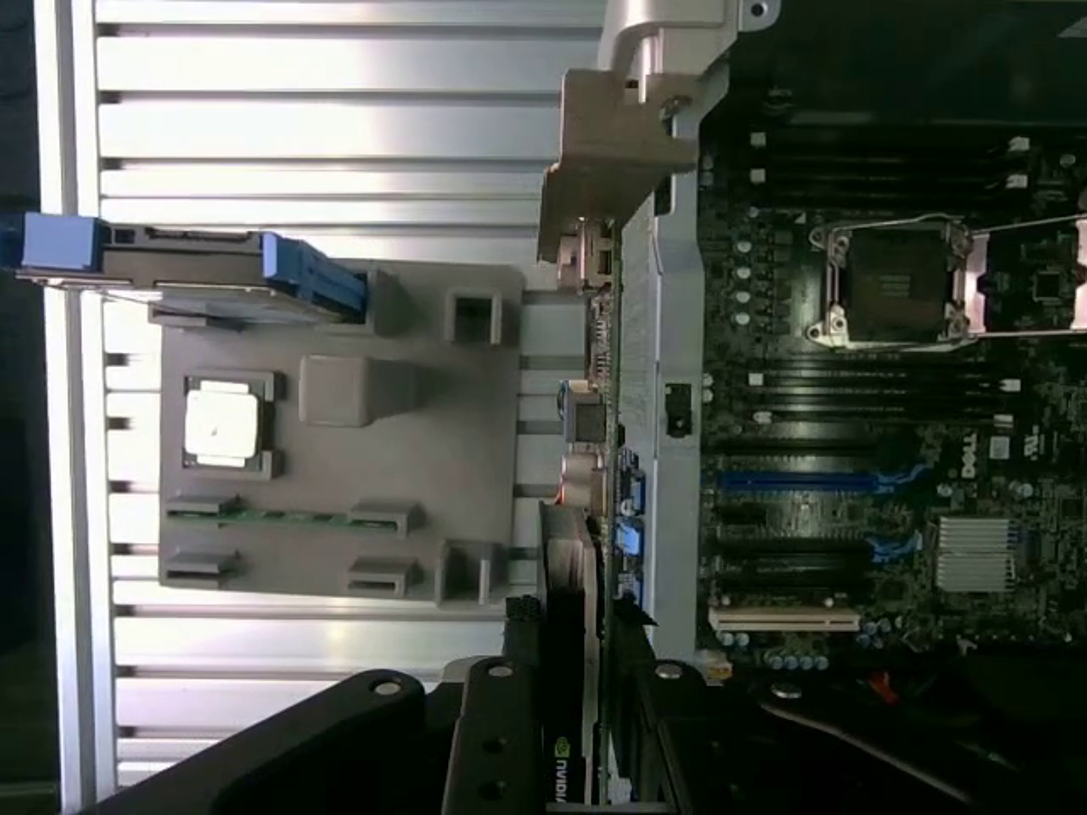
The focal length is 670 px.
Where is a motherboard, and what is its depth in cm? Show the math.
Location: (895, 360)
Opposite edges: (892, 128), (892, 659)
Apparent size = 659 - 128 = 531 px
Real size: about 31.1 cm
Depth = focal length * real size / apparent size = 670 * 31.1 / 531 = 39.2 cm
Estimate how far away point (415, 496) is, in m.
0.410
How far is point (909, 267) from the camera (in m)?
0.386
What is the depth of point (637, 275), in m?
0.305
